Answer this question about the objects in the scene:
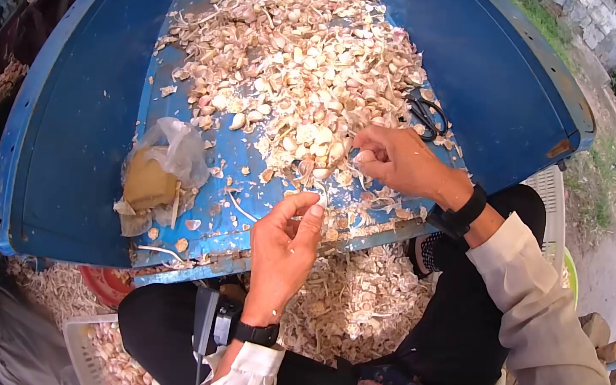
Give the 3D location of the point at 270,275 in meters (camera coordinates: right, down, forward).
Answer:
(-0.036, 0.078, 0.233)

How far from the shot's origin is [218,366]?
21.7cm

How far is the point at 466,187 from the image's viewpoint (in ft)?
0.84

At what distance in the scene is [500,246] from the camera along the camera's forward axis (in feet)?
0.73

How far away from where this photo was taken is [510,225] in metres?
0.23

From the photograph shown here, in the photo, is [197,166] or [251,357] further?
[197,166]

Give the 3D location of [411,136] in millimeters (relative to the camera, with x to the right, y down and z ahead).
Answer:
(121, -67, 285)

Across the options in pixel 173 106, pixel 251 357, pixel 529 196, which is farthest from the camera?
pixel 173 106

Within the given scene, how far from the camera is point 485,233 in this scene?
9.28 inches

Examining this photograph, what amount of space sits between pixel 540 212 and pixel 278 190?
0.43 m

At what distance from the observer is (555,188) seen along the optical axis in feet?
1.85

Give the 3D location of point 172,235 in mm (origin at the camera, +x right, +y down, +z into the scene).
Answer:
(-210, 62, 357)

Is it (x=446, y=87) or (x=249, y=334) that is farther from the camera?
(x=446, y=87)

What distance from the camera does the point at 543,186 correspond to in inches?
24.07

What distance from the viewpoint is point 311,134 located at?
1.274ft

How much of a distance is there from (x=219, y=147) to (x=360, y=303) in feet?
1.23

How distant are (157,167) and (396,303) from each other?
0.52 metres

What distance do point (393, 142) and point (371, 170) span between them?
0.178 feet

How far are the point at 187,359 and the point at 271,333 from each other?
10.1 cm

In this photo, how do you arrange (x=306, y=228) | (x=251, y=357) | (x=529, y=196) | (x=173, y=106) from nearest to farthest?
(x=251, y=357), (x=306, y=228), (x=529, y=196), (x=173, y=106)

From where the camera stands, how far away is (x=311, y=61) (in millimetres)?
438

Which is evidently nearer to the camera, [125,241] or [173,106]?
[125,241]

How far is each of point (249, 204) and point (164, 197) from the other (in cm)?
12.7
